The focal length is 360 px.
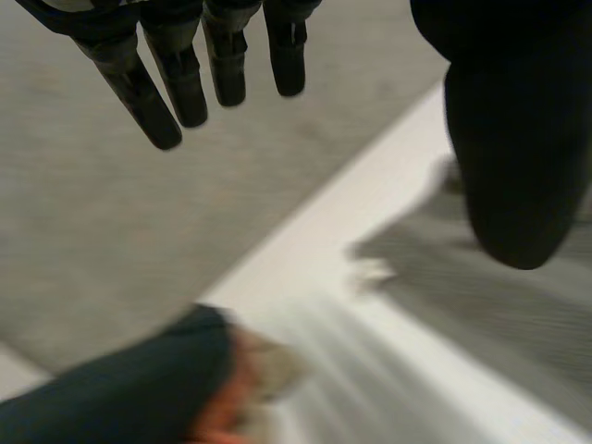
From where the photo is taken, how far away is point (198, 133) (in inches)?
23.60

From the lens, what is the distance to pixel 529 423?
0.22 m

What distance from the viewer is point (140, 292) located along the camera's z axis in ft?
2.02

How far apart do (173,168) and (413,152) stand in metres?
0.40

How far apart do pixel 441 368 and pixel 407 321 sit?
60 millimetres

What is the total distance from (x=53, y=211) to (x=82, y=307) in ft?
0.53

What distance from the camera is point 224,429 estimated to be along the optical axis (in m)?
0.28

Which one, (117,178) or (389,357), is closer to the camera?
(389,357)

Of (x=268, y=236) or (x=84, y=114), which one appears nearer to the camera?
(x=84, y=114)

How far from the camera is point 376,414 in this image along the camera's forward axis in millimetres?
281

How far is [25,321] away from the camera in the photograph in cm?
55.6

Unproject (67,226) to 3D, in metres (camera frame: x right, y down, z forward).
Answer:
(-0.353, 0.002, 0.553)

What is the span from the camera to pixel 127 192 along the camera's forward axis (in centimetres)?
57.6

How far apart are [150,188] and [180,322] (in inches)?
13.43

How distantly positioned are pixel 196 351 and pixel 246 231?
1.327 feet

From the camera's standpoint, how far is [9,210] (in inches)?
20.50

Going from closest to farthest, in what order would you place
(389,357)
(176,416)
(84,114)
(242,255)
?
(176,416)
(389,357)
(84,114)
(242,255)

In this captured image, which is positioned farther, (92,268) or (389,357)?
(92,268)

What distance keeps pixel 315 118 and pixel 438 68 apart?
0.30 metres

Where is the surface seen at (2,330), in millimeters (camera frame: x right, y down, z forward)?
(-447, 161, 547)

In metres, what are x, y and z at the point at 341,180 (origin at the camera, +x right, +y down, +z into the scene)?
(0.085, -0.083, 0.686)

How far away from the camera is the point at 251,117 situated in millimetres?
628

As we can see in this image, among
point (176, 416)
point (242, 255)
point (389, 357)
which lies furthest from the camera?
point (242, 255)
